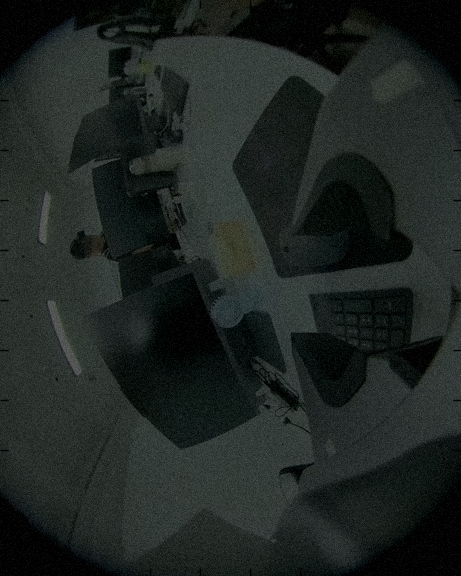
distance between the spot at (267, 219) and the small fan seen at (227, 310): 7.8 inches.
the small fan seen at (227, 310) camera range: 11.5 inches.
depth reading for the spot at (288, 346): 12.1 inches.
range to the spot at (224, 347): 13.4 inches.
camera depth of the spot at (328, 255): 5.4 inches.
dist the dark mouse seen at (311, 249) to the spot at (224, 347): 11.9 inches.
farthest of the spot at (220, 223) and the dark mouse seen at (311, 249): The spot at (220, 223).
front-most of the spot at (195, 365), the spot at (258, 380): The spot at (195, 365).
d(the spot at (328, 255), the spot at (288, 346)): 10.0 inches.
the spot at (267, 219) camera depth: 8.6 inches.
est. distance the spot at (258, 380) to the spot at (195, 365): 17.0 inches.
